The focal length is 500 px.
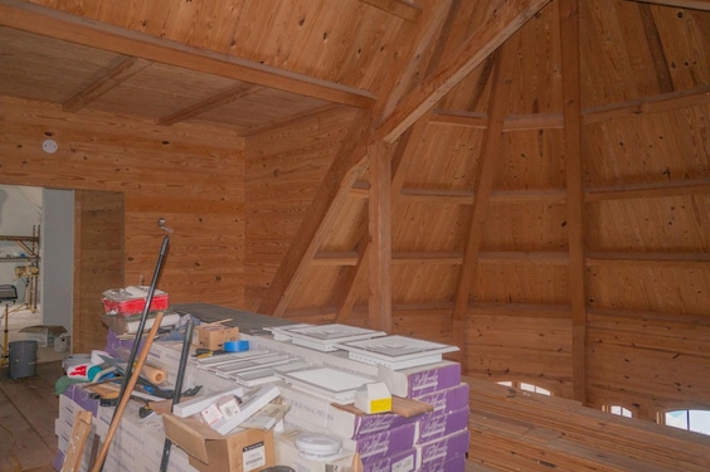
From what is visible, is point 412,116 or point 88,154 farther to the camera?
point 88,154

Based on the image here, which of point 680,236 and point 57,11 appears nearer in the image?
point 57,11

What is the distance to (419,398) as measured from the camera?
2197 millimetres

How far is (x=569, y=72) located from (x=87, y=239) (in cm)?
554

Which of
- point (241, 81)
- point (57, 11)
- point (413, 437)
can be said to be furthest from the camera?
point (241, 81)

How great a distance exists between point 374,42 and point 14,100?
3372 mm

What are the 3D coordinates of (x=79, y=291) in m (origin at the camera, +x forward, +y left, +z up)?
(5.83, 3.29, -0.66)

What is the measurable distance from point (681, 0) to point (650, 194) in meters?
2.82

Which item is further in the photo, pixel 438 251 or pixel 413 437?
pixel 438 251

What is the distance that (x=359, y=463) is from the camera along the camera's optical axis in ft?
5.98

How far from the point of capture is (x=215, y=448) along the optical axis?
174cm

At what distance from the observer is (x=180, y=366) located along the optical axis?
2.25 metres

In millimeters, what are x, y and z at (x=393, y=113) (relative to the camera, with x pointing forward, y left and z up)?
(4281, -327, 1048)

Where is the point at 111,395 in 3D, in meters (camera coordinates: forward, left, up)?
(2.47, 1.23, -0.81)

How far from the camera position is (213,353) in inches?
106

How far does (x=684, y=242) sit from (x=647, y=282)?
664mm

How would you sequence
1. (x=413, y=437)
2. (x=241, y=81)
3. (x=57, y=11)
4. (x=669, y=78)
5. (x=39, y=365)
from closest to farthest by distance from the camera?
(x=413, y=437) → (x=57, y=11) → (x=241, y=81) → (x=669, y=78) → (x=39, y=365)

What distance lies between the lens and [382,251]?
4629 mm

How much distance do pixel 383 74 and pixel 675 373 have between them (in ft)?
15.5

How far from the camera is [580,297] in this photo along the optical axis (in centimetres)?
606

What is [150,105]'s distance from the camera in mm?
4799

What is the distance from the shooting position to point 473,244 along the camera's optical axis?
632 cm

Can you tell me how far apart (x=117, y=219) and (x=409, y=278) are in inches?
145
